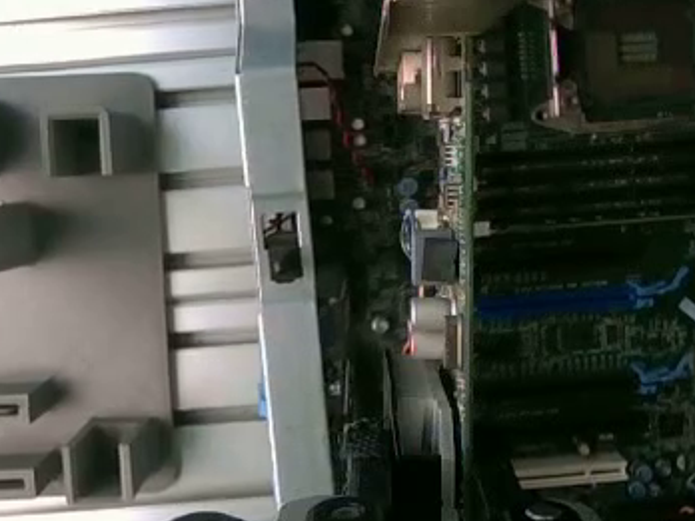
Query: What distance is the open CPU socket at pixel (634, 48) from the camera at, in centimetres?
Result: around 35.6 centimetres
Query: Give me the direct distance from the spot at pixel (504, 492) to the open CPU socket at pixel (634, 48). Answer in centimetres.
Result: around 29.3 centimetres
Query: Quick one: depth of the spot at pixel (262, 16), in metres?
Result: around 0.230 metres
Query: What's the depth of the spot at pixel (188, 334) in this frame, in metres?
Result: around 0.400 metres
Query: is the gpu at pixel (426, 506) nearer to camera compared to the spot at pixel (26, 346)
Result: yep
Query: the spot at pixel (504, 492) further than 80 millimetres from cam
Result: yep
